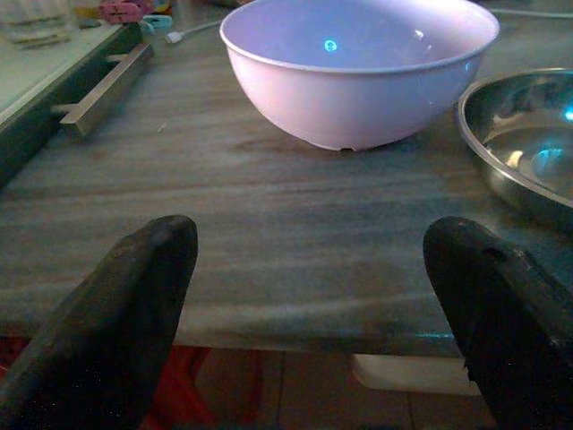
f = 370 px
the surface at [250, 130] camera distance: 9.2 inches
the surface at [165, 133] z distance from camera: 9.2 inches
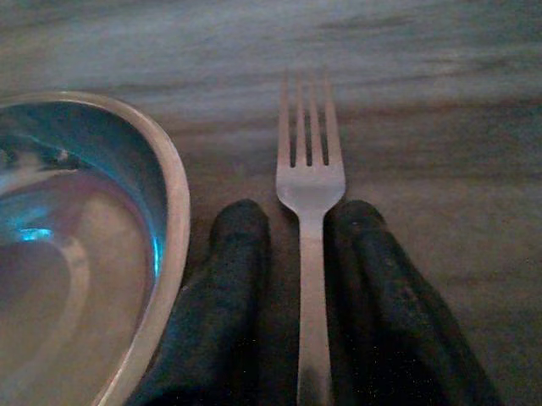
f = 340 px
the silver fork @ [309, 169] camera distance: 4.4 inches
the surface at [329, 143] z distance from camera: 4.8 inches
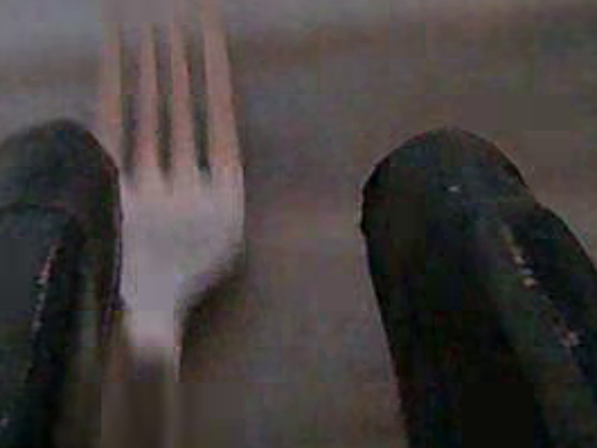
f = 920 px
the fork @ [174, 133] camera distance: 5.7 inches
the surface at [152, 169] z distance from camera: 5.5 inches
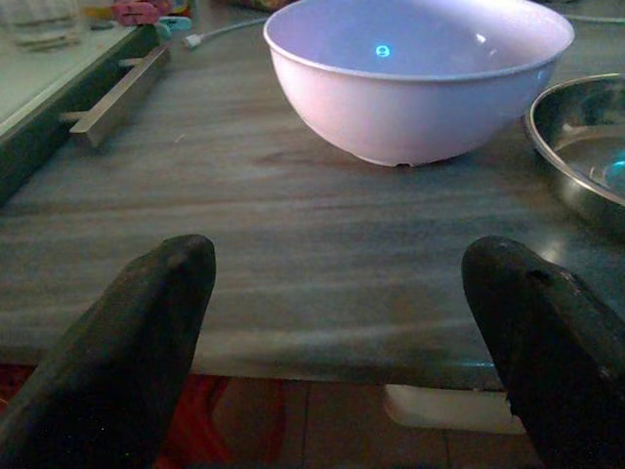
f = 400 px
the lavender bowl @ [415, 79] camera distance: 5.6 inches
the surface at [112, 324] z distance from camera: 2.4 inches
